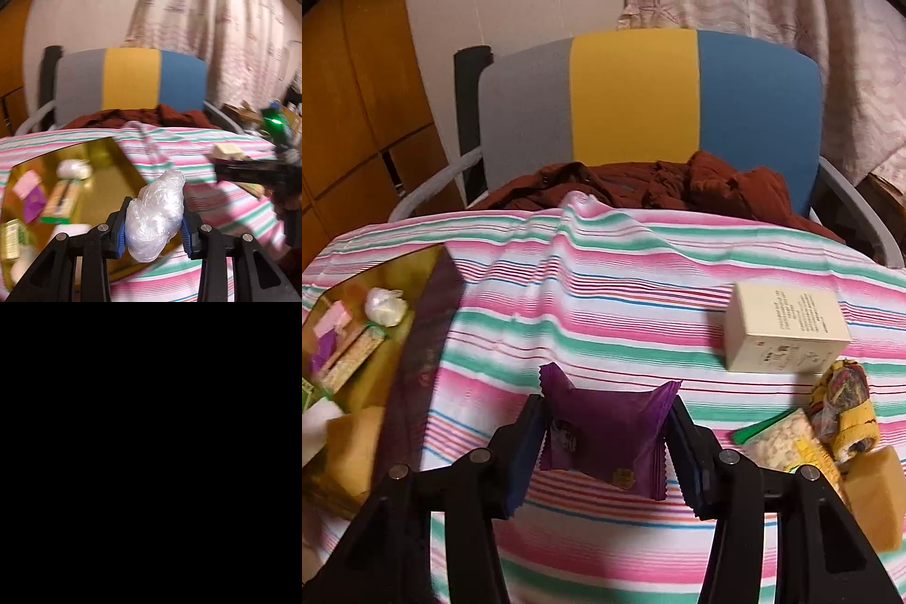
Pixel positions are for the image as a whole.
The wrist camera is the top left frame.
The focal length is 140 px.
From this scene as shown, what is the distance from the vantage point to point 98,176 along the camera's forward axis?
0.962 ft

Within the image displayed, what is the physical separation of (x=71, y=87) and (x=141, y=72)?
0.497 meters

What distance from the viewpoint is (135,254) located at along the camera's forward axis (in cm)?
8.1

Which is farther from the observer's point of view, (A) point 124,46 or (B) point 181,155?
(A) point 124,46

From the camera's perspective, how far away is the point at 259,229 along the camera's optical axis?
206mm

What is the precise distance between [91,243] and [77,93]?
1027 mm

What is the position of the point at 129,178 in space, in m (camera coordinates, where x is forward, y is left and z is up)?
(0.294, 0.045, -0.057)

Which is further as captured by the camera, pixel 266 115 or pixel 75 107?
pixel 75 107

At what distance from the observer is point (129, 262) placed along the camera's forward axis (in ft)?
0.518

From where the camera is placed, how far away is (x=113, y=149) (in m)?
0.343

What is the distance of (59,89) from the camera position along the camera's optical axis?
804 mm

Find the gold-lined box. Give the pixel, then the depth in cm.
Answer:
[111, 162], 33.3 cm

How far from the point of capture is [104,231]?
0.236 feet

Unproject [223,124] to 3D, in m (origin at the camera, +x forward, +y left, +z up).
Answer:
(0.815, -0.462, 0.177)

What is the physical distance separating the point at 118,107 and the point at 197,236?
969 mm

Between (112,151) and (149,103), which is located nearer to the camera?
(112,151)

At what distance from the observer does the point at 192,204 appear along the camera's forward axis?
0.838ft

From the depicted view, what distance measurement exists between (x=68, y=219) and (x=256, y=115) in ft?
4.935
